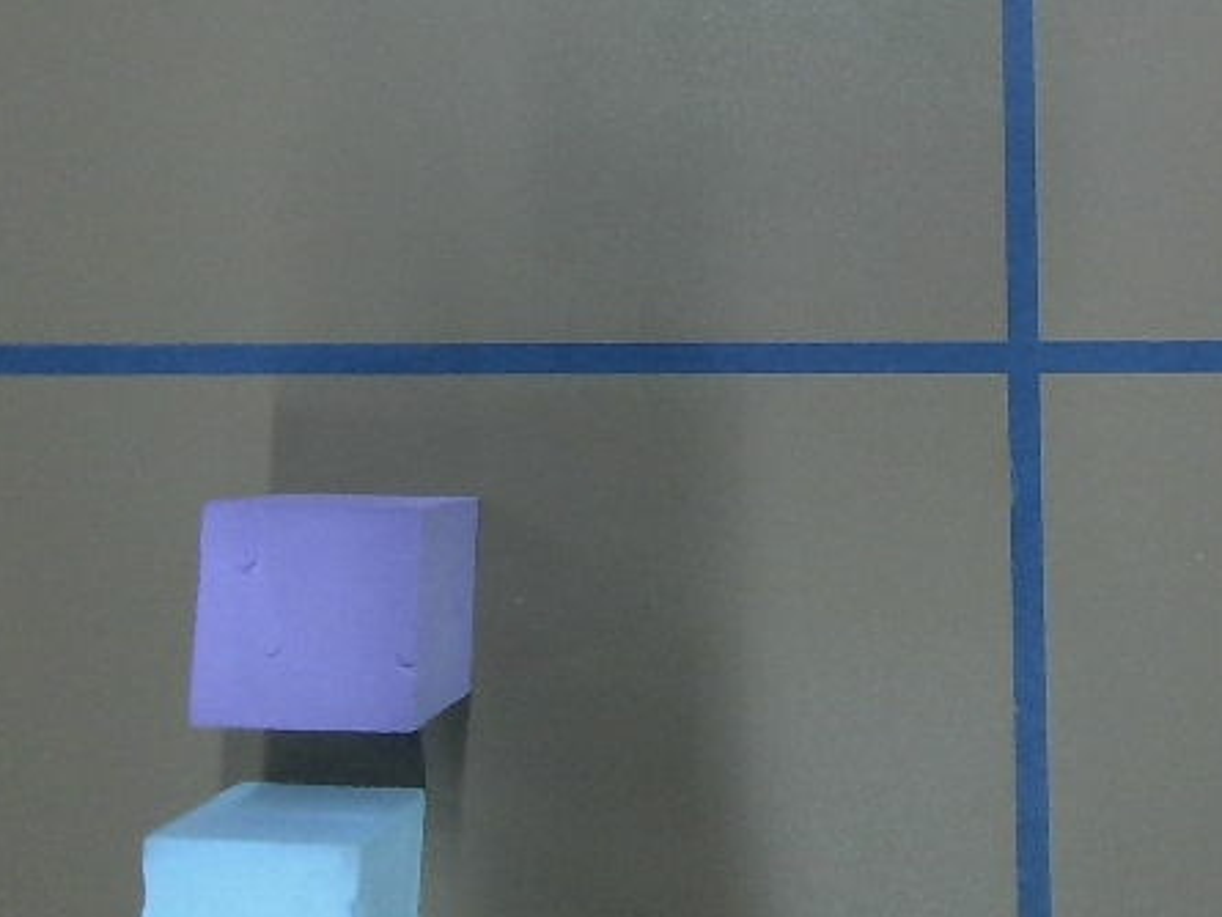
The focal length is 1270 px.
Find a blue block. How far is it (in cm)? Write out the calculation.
Position in the image: (278, 871)
Edges: (146, 871), (418, 871)
Apparent size = 418 - 146 = 272 px
Real size: about 7.6 cm
Depth = focal length * real size / apparent size = 1270 * 7.6 / 272 = 35.5 cm
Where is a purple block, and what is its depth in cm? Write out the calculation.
Position in the image: (339, 597)
Edges: (198, 609), (473, 616)
Apparent size = sqrt((473 - 198)^2 + (616 - 609)^2) = 275 px
Real size: about 7.9 cm
Depth = focal length * real size / apparent size = 1270 * 7.9 / 275 = 36.5 cm
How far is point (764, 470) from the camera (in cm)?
40.3
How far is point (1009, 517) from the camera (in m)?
0.399
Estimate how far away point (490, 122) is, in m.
0.418
